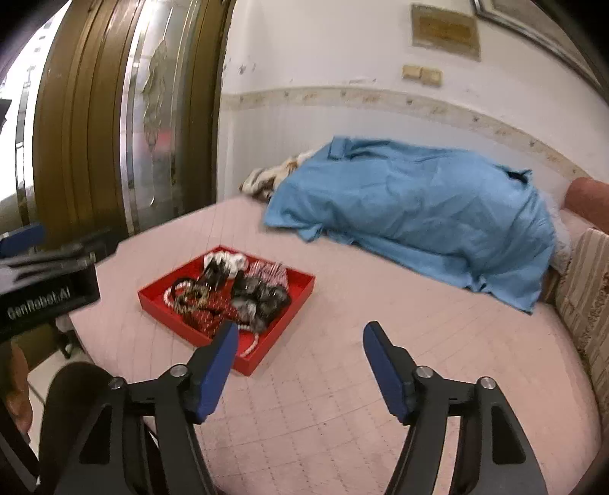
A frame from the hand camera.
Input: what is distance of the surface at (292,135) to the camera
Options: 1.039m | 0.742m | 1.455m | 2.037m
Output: 1.039m
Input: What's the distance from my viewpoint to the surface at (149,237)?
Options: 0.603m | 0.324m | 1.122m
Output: 0.603m
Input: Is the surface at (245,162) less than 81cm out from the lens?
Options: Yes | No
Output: No
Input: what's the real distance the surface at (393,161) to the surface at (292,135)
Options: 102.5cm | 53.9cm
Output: 53.9cm
